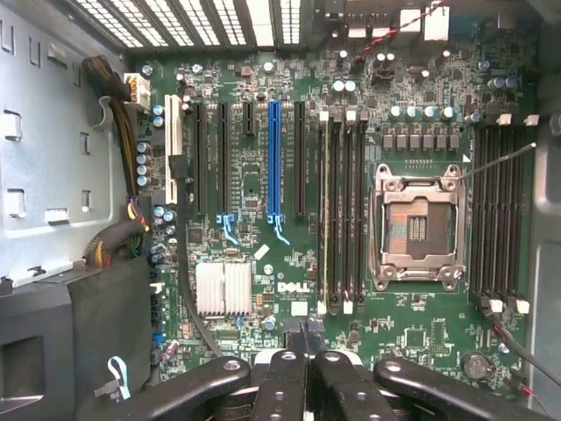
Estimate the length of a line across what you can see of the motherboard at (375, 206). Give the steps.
Actual size ≈ 31.1 cm
Opposite edges: (151, 199), (528, 211)
Size in the image = √((528 - 151)² + (211 - 199)²) = 377 px
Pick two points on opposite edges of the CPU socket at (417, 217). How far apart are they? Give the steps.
Actual size ≈ 8.3 cm
Opposite edges: (416, 279), (418, 177)
Size in the image = √((418 - 416)² + (279 - 177)²) = 102 px
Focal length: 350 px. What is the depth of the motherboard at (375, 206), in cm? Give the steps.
Depth = focal length × actual size / size in the image = 350 × 31.1 / 377 = 28.9 cm
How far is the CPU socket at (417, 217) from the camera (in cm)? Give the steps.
Depth = focal length × actual size / size in the image = 350 × 8.3 / 102 = 28.5 cm
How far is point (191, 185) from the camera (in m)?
0.290
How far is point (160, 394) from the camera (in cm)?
8.6
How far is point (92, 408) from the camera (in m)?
0.197
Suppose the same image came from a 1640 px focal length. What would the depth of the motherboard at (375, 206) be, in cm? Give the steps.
Depth = focal length × actual size / size in the image = 1640 × 31.1 / 377 = 135.3 cm
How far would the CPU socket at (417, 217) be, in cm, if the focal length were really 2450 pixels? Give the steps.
Depth = focal length × actual size / size in the image = 2450 × 8.3 / 102 = 199.4 cm
